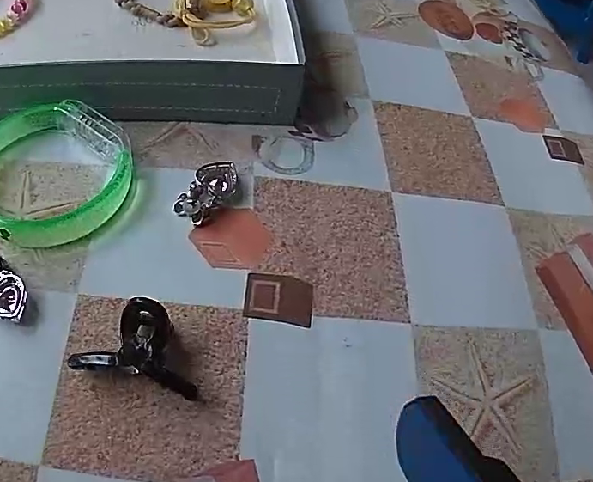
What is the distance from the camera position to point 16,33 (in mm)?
265

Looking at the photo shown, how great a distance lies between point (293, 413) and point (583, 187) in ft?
0.692

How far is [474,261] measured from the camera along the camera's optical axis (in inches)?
8.90

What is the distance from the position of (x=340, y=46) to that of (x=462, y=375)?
20.6 centimetres

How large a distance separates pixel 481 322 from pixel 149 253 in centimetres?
13.7

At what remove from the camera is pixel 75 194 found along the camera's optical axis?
0.688 ft

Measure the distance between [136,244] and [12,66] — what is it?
10.0 cm

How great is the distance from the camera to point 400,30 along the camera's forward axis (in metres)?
0.333

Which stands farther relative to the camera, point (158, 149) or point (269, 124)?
point (269, 124)

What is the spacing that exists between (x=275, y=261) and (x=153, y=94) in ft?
0.312

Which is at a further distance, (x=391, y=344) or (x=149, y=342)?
(x=391, y=344)

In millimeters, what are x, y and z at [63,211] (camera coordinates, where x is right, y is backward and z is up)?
(-95, -203, 13)

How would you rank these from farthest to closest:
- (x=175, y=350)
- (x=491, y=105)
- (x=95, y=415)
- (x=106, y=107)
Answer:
(x=491, y=105) → (x=106, y=107) → (x=175, y=350) → (x=95, y=415)

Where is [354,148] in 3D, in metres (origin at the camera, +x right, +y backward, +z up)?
(0.029, -0.255, 0.045)

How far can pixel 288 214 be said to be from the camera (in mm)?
222

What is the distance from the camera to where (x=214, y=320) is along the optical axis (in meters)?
0.187

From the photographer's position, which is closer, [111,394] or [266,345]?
[111,394]

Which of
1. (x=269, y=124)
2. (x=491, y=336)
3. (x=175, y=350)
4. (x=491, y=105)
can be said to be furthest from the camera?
(x=491, y=105)

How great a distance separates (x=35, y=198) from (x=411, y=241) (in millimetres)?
163

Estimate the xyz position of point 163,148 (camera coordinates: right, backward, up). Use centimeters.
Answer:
(-6.0, -23.3, 4.3)

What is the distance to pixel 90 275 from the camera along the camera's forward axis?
188 mm

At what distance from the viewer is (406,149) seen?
26.0 cm

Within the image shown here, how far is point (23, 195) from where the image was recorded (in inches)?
8.04
